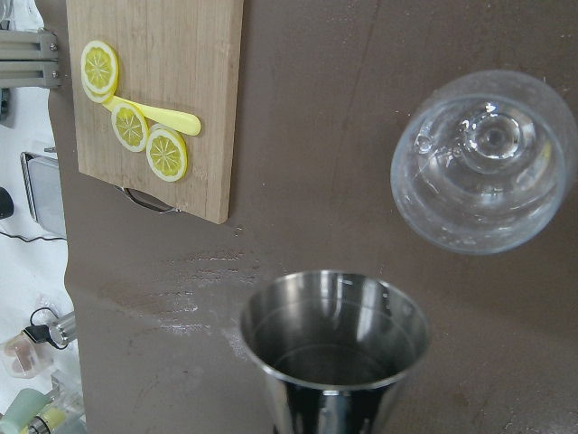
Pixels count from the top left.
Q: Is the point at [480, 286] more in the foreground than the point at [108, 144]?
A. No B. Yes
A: B
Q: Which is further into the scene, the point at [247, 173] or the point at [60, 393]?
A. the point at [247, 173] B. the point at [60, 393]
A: B
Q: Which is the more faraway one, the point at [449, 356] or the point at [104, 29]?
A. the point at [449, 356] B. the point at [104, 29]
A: B
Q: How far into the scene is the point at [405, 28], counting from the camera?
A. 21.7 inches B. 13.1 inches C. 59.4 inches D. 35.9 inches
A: B
